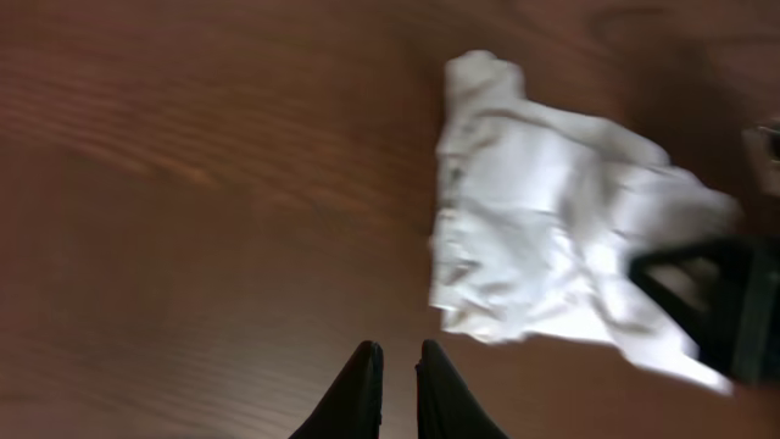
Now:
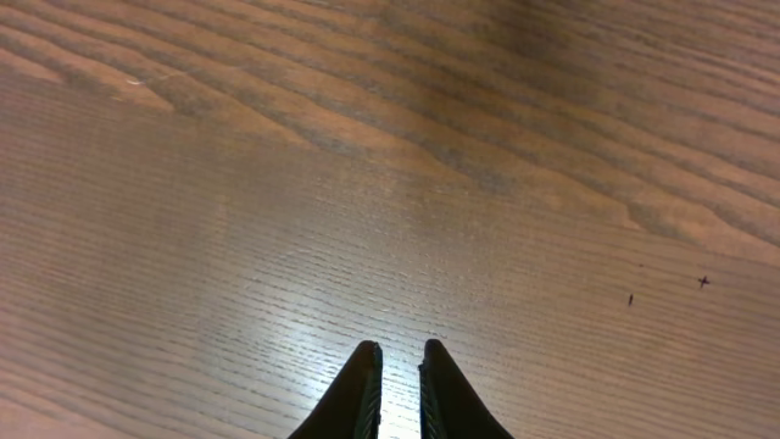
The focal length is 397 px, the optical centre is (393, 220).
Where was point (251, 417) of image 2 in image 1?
[267, 399]
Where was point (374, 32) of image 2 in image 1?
[351, 145]
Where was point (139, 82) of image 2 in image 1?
[203, 172]
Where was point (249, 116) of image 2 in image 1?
[274, 192]
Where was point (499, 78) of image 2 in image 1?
[424, 170]
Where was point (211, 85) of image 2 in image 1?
[250, 175]
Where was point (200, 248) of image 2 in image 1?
[236, 276]
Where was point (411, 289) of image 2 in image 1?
[378, 298]
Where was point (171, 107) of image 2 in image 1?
[223, 188]
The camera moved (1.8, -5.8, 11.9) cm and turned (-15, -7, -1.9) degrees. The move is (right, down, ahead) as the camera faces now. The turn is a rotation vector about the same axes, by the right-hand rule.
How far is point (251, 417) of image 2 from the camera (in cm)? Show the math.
In image 1: (267, 399)
Lens distortion: small
Corrected for the turn = (267, 399) rotated by (15, 7, 1.9) degrees = (322, 278)
Disparity in y = 278 - 417 = -139 px
Pixels from centre = 278 - 220 = 58 px
Depth = (focal length * move down - pixels from centre * move ahead) / disparity = (397 * (-5.8) - 58 * 11.9) / (-139) = (-2302.6 - 690.2) / (-139) = -2992.8 / (-139) = 21.5 cm
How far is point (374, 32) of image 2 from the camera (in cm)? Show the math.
In image 1: (351, 145)
Lens distortion: small
Corrected for the turn = (351, 145) rotated by (15, 7, 1.9) degrees = (403, 29)
Disparity in x = 403 - 374 = 29 px
Pixels from centre = 403 - 393 = 10 px
Depth = (focal length * move right - pixels from centre * move ahead) / disparity = (397 * 1.8 - 10 * 11.9) / 29 = (714.6 - 119) / 29 = 595.6 / 29 = 20.5 cm
